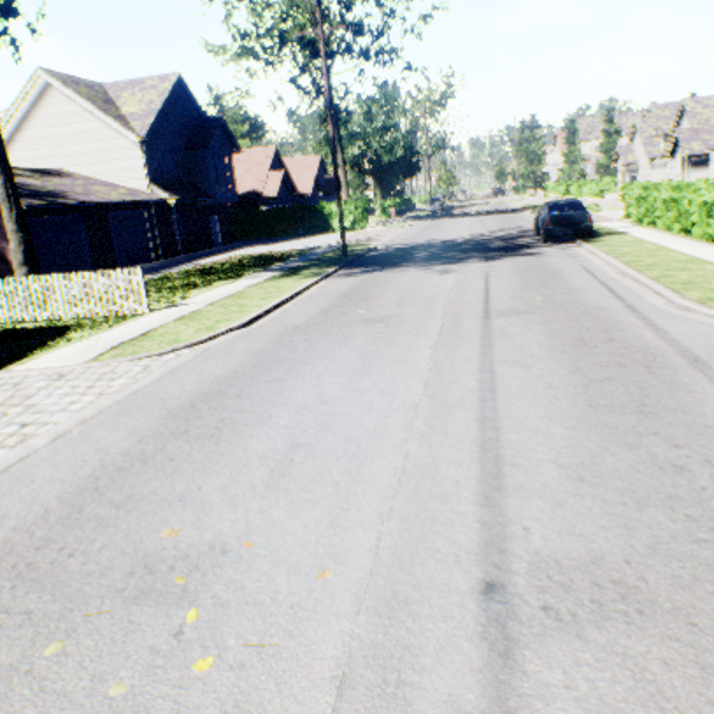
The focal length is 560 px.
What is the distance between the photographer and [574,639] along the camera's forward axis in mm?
3270

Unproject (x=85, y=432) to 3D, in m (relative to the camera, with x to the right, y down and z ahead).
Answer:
(-3.36, 0.89, 7.24)

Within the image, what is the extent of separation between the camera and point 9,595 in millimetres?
4315

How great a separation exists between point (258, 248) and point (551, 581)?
33251mm

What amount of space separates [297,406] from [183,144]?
3368 cm

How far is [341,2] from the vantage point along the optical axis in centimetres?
3441

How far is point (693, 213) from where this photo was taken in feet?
59.9

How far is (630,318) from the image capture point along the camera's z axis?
965 cm

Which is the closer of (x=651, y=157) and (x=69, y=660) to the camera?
(x=69, y=660)

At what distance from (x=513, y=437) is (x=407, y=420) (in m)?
1.26

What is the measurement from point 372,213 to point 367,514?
72334 millimetres

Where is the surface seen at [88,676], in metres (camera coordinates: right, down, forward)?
(-1.54, 1.82, 3.50)

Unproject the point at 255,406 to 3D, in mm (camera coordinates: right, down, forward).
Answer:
(-1313, 605, 7490)

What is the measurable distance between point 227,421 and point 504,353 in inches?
164

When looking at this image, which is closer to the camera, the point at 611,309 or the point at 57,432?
the point at 57,432

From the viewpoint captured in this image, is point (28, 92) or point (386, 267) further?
point (28, 92)

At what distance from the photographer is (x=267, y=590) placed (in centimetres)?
402

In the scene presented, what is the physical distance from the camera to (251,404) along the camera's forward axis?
24.8 ft

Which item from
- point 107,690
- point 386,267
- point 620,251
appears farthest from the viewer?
point 386,267

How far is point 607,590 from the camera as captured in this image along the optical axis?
3.59m

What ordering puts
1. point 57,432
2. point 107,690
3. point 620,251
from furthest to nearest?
point 620,251
point 57,432
point 107,690

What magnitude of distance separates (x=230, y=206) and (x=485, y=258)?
3390cm

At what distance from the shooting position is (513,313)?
11.0 m
